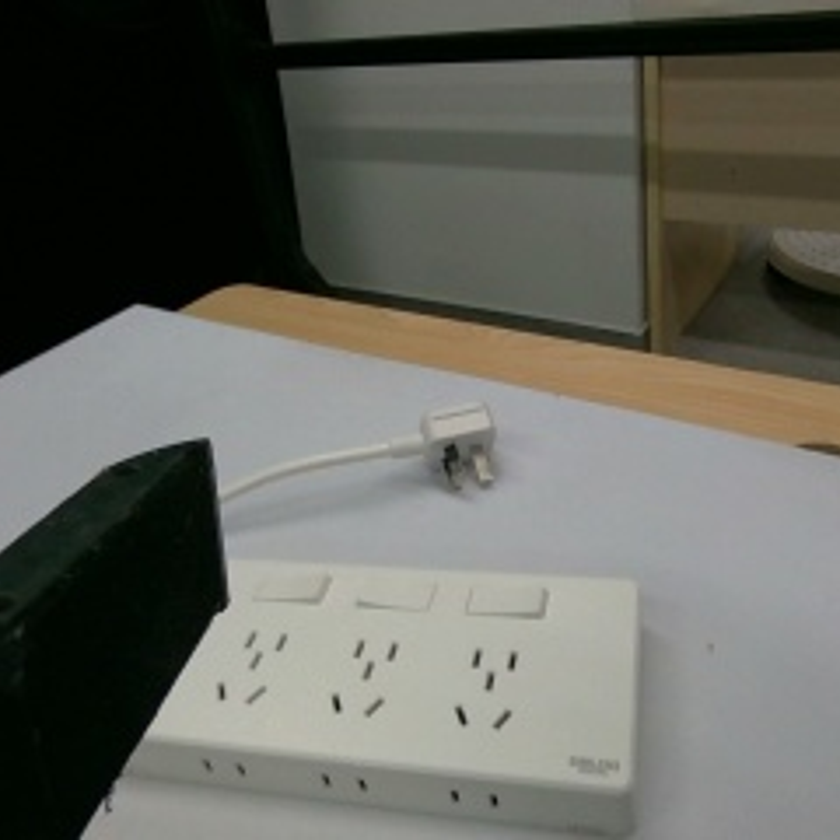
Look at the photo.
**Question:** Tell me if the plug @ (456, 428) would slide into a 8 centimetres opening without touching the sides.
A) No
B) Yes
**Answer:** B

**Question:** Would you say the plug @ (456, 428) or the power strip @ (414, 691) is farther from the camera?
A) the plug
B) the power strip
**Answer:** A

